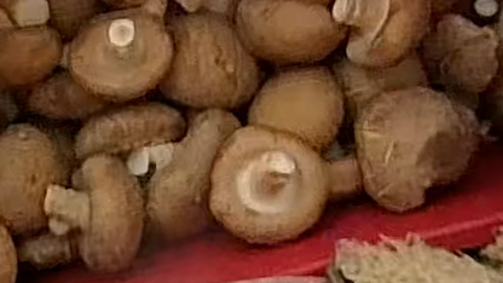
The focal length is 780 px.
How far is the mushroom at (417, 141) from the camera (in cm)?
33.9
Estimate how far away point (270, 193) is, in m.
0.319
